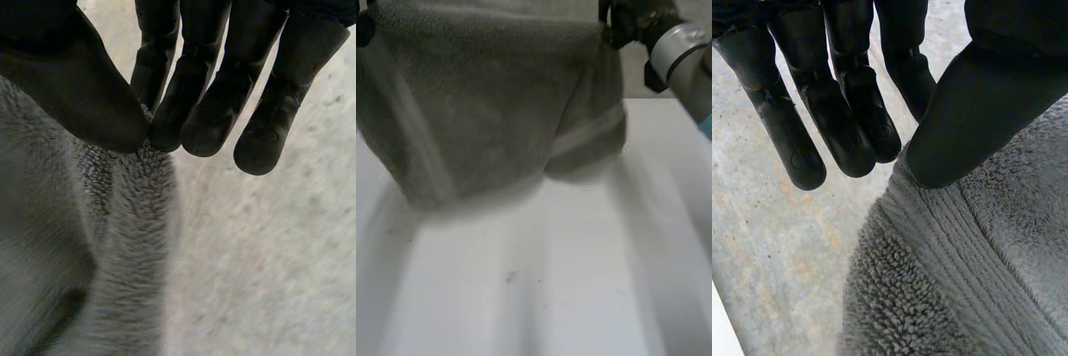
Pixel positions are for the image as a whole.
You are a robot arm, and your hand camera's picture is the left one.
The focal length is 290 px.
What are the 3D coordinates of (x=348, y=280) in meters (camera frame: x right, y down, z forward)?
(0.249, 0.150, 0.436)

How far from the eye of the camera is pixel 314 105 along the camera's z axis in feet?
1.638

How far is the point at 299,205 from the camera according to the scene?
0.479m

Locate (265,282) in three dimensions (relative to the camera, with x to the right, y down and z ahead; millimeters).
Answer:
(139, 167, 475)

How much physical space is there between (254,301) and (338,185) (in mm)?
226

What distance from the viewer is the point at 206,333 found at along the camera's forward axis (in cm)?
49.3

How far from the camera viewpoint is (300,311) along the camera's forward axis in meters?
0.450

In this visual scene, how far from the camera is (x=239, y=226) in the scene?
1.665ft

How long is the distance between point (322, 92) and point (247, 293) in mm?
357

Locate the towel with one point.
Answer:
(18, 244)

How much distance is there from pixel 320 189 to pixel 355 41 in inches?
10.08

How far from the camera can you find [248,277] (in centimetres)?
48.6

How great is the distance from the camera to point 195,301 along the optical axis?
50.9 cm

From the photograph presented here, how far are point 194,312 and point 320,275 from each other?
21.2cm

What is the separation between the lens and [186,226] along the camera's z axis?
54.2 cm
